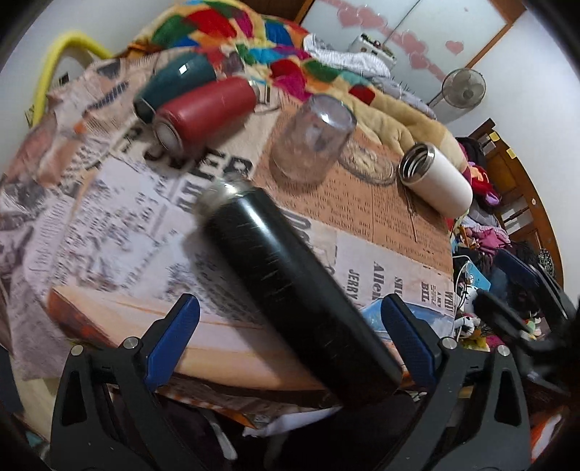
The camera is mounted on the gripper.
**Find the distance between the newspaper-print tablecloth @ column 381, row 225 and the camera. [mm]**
270 millimeters

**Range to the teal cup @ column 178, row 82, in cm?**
16.9 centimeters

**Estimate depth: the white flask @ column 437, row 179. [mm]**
275 millimeters

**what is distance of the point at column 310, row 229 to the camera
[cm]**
22.5 centimeters

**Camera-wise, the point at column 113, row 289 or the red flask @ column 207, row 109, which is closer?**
the point at column 113, row 289

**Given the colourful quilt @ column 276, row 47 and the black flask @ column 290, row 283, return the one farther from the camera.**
the colourful quilt

